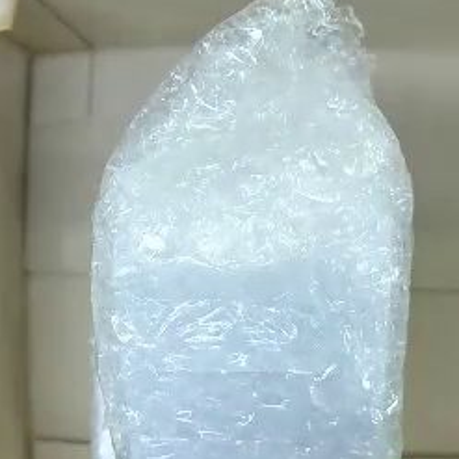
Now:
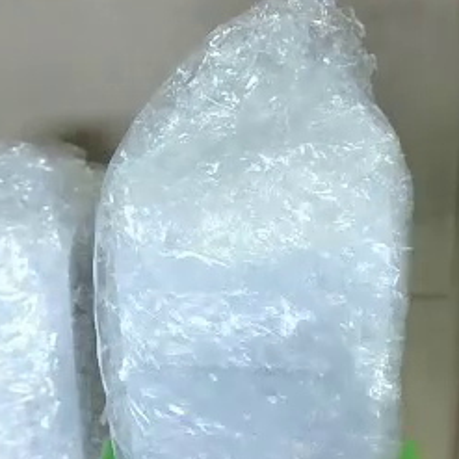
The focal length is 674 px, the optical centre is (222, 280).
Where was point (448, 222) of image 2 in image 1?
out of view
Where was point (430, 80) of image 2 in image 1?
[451, 136]
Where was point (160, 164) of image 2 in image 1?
moved
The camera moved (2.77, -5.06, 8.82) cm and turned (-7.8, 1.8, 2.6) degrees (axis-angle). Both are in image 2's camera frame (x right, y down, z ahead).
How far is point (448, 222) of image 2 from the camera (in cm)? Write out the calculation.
Match in image 1: out of view, so can't triangulate
Estimated depth ≈ 24.4 cm
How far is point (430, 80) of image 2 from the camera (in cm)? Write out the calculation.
Match in image 1: (451, 136)
Lens distortion: too large to triangulate
Estimated depth ≈ 23.3 cm
